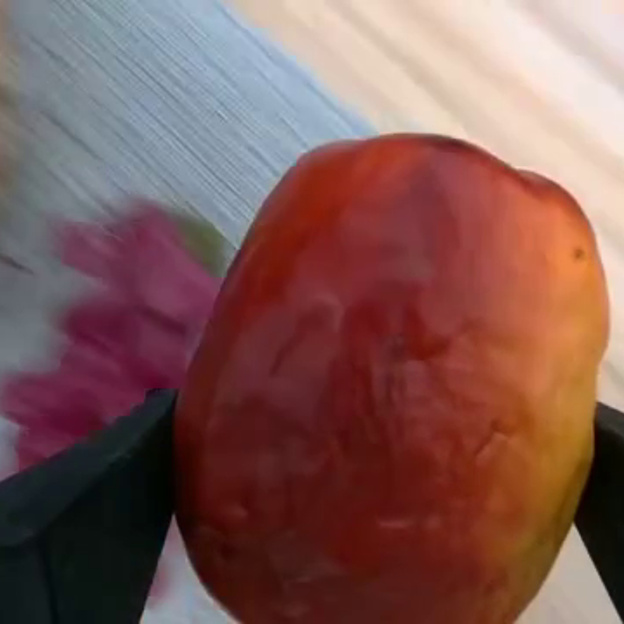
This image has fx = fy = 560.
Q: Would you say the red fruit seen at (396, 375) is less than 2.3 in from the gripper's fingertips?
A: yes
